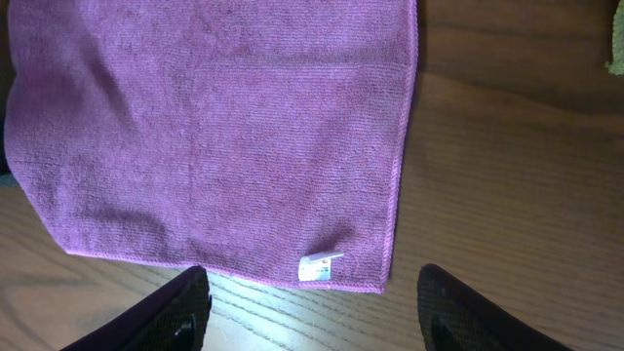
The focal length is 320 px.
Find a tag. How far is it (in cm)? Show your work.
Position in the image: (315, 263)
Edge pixels: (320, 254), (321, 280)
Size in the image = √((321 − 320)² + (280 − 254)²) = 26 px
Actual size ≈ 1.7 cm
Depth = focal length × actual size ÷ size in the image = 320 × 1.7 ÷ 26 = 20.9 cm
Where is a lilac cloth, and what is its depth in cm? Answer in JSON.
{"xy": [207, 118], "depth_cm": 21.2}
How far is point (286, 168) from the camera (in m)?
0.203
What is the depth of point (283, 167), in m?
0.203
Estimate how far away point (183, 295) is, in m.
0.077
